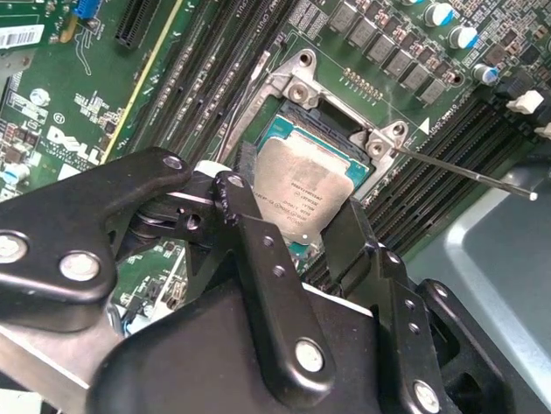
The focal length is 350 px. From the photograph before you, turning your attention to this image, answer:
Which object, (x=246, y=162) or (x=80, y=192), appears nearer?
(x=80, y=192)

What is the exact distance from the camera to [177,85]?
0.511ft

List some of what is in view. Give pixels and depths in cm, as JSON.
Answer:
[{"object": "open socket", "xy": [324, 127], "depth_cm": 16.6}, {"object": "cpu", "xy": [307, 192], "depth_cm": 14.5}]

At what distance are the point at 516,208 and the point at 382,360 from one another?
5.57 inches

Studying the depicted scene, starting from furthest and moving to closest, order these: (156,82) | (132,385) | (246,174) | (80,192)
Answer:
(156,82), (246,174), (80,192), (132,385)

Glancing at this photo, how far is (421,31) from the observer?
148 mm

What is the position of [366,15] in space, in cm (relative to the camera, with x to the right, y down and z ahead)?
(3.8, -8.0, 14.4)

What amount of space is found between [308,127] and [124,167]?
0.097 meters

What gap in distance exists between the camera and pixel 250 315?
0.070m

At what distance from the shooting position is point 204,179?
114 millimetres

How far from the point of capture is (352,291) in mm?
118

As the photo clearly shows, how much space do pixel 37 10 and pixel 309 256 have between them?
0.166 meters

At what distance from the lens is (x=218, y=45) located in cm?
14.8

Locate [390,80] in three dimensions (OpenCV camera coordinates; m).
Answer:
(0.053, -0.058, 0.158)

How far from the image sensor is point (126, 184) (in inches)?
3.33

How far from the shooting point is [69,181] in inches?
2.96

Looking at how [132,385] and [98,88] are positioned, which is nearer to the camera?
[132,385]

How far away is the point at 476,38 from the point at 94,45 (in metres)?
0.164
